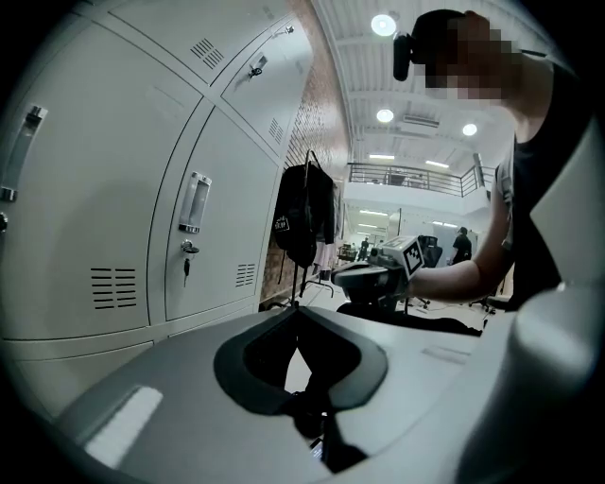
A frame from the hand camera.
**Question:** Give the depth of pixel (246, 154) relative to the camera.
[A] 15 centimetres [B] 30 centimetres [C] 21 centimetres
**Answer:** B

**Question:** Determine the distance from pixel (246, 154) to pixel (198, 194).
[A] 32 centimetres [B] 64 centimetres [C] 8 centimetres [D] 16 centimetres
**Answer:** D

**Question:** quick check: pixel (254, 292) or pixel (217, 167) closer to cam?
[A] pixel (217, 167) [B] pixel (254, 292)
**Answer:** A

**Question:** Determine the distance from pixel (217, 167) to pixel (198, 250).
[A] 11 centimetres [B] 7 centimetres [C] 5 centimetres [D] 17 centimetres
**Answer:** D

**Question:** Determine whether pixel (198, 194) is located at a distance greater than 9.6 centimetres from the camera.
[A] No [B] Yes
**Answer:** B

